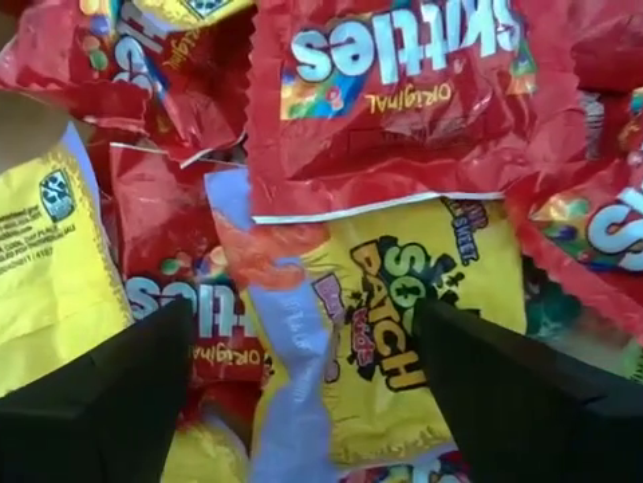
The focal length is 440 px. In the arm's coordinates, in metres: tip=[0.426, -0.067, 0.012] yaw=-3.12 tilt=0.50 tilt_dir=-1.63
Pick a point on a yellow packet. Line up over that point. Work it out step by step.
Yellow packet: pixel (389, 322)
Spot straight below the gripper: (305, 321)
Error right in the picture ≈ 0.017 m
Error up in the picture ≈ 0.001 m
Picture right, in the arm's axes = (cos(yaw), sin(yaw)) = (cos(-3.12), sin(-3.12)) = (-1.000, -0.022)
Picture up, in the arm's axes = (-sin(yaw), cos(yaw)) = (0.022, -1.000)
Move = error right × picture right + error up × picture up = 0.017 × (-1.000, -0.022) + 0.001 × (0.022, -1.000) = (-0.017, -0.001) m
Target = tip + move = (0.426, -0.067) + (-0.017, -0.001) = (0.409, -0.068) m
Length of the move = √((-0.017)² + (-0.001)²) = 0.017 m
Lined up to begin with (within 0.02 m)? 0.017 < 0.02, so yes
